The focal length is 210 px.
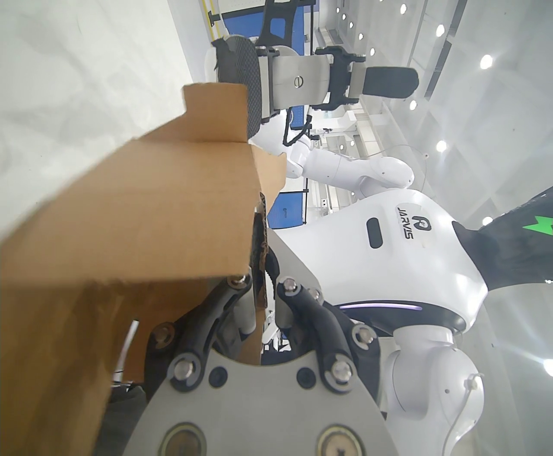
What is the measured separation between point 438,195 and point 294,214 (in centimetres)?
304.6

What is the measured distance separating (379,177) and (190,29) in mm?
2498

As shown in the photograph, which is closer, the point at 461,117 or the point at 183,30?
the point at 183,30

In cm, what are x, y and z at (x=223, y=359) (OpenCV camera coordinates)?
(-1.3, 3.9, 6.2)

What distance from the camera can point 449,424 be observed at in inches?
9.56

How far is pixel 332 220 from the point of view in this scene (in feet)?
1.57

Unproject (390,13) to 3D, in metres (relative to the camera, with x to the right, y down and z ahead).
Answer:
(2.956, -5.119, 4.339)

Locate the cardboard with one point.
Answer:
[129, 216]

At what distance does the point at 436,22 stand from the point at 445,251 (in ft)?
19.13

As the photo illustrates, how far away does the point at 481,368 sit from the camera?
318.0 cm

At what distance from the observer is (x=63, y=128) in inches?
9.42

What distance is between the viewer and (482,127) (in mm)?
3146

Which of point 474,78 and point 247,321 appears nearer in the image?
point 247,321

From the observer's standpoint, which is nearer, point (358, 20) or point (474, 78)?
point (474, 78)

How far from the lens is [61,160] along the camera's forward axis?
0.24 metres

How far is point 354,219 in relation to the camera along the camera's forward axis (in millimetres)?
441

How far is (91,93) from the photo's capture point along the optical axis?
0.906 feet

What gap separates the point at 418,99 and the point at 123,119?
19.908ft
